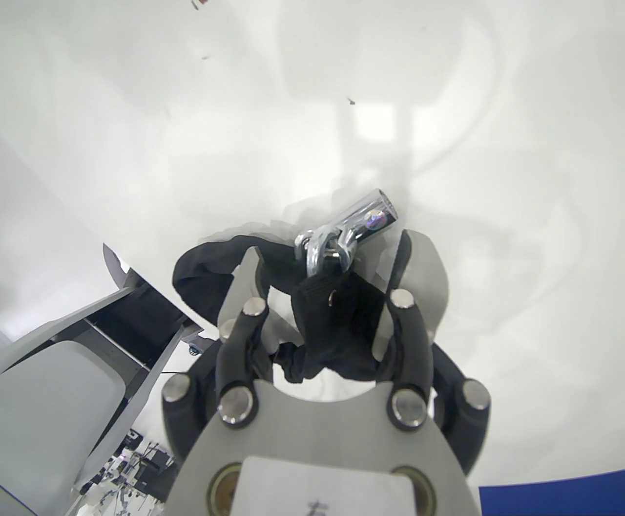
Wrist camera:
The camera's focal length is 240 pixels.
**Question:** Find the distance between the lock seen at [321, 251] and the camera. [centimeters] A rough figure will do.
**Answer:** 11 cm

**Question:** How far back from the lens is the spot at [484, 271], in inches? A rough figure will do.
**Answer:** 5 in

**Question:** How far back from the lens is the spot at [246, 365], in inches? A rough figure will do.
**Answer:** 3 in

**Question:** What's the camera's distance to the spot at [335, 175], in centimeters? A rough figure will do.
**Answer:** 11 cm

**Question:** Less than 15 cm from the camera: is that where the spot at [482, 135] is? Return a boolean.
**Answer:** true

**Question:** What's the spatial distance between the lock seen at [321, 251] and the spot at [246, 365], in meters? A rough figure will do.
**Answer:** 0.06 m

